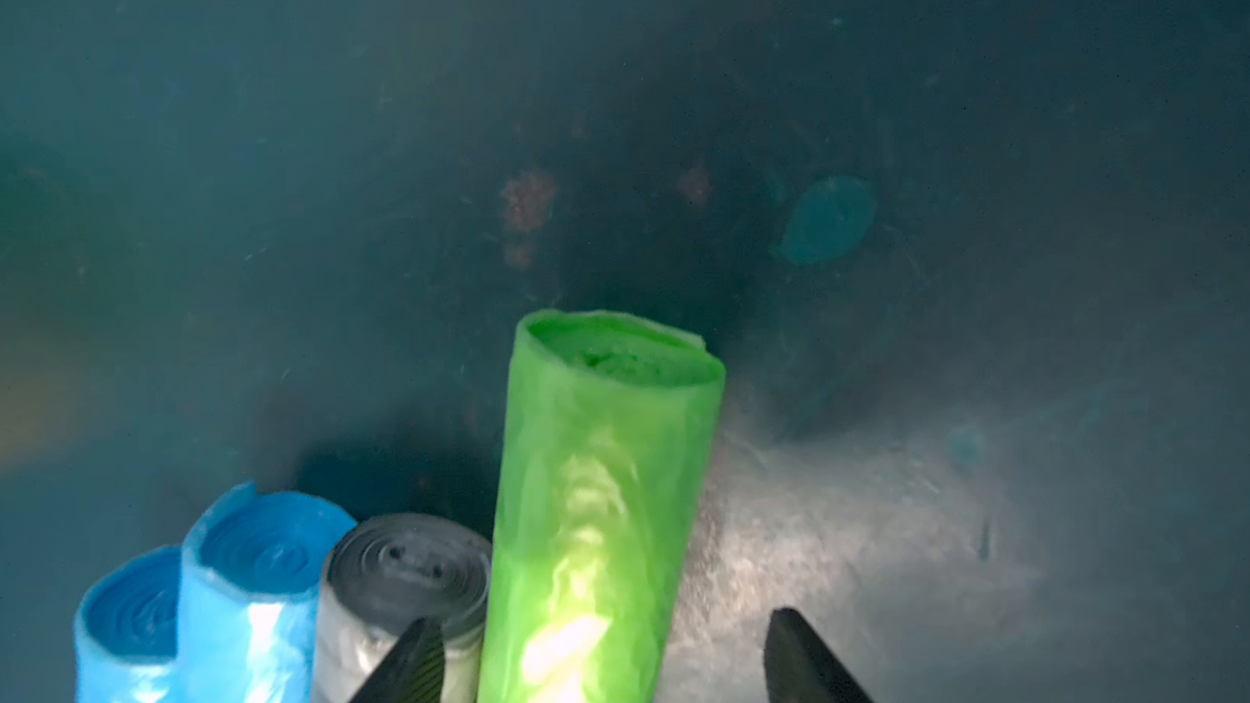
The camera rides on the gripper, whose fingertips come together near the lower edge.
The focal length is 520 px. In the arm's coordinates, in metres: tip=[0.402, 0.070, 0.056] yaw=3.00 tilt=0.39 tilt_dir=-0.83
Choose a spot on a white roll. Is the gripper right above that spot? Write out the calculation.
White roll: at (405, 571)
Spot straight below the gripper: (615, 638)
Offset right in the image: about -0.060 m
Offset up in the image: about -0.007 m (measured parallel to the ground, though from here the point appears above the landing spot)
Image right, in the arm's axes = (cos(yaw), sin(yaw)) = (cos(3.00), sin(3.00)) = (-0.990, 0.141)
Image up, in the arm's axes = (-sin(yaw), cos(yaw)) = (-0.141, -0.990)
Move = offset right * image right + offset up * image up = -0.060 * (-0.990, 0.141) + (-0.007) * (-0.141, -0.990) = (0.060, -0.002) m
New position = tip + move = (0.402, 0.070) + (0.060, -0.002) = (0.462, 0.068) m
Distance to move = sqrt(0.060^2 + (-0.002)^2) = 0.060 m
Lined up (within 0.02 m)? 0.060 >= 0.02, so no
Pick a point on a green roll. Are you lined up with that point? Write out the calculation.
Green roll: at (615, 381)
Spot straight below the gripper: (615, 638)
Offset right in the image: about 0.000 m
Offset up in the image: about 0.049 m
Image right, in the arm's axes = (cos(yaw), sin(yaw)) = (cos(3.00), sin(3.00)) = (-0.990, 0.141)
Image up, in the arm's axes = (-sin(yaw), cos(yaw)) = (-0.141, -0.990)
Move = offset right * image right + offset up * image up = 0.000 * (-0.990, 0.141) + 0.049 * (-0.141, -0.990) = (-0.007, -0.049) m
New position = tip + move = (0.402, 0.070) + (-0.007, -0.049) = (0.395, 0.021) m
Distance to move = sqrt((-0.007)^2 + (-0.049)^2) = 0.049 m
Lined up (within 0.02 m)? 0.049 >= 0.02, so no
